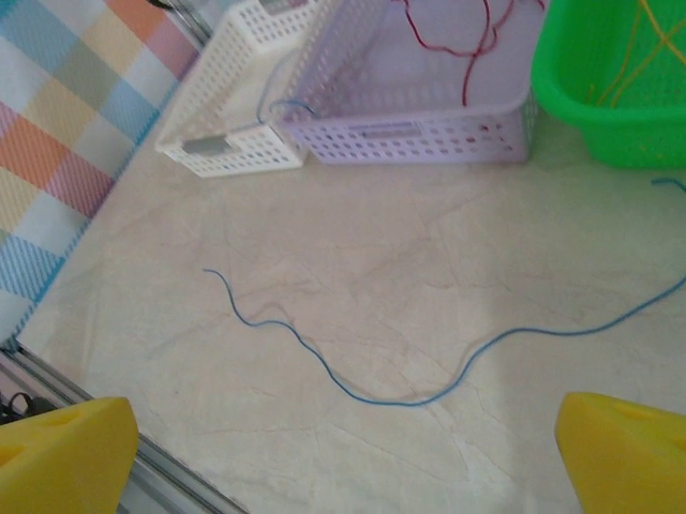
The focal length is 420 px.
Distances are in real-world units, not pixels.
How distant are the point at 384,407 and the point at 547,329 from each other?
0.139 m

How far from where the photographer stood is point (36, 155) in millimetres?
707

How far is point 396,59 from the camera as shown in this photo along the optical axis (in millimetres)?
538

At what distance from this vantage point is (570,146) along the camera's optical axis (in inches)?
14.51

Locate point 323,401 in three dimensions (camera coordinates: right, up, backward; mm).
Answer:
(-13, -125, -368)

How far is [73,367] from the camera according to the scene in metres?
0.565

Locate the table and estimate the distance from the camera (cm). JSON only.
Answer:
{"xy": [375, 269], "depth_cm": 40.6}

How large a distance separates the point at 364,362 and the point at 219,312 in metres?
0.198

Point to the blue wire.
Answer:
(375, 402)

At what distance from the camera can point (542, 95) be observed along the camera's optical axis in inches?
11.50

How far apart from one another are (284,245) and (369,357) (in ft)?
0.576

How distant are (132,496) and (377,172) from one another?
0.419 metres

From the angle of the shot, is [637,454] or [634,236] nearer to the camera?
[637,454]

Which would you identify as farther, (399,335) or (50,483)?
(399,335)

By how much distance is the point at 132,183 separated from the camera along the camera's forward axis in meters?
0.732

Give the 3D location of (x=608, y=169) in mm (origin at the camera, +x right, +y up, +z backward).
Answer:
(222, 73, -343)

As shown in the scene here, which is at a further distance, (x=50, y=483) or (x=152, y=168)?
(x=152, y=168)

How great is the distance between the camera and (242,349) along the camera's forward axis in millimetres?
438

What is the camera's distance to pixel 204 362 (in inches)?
17.95
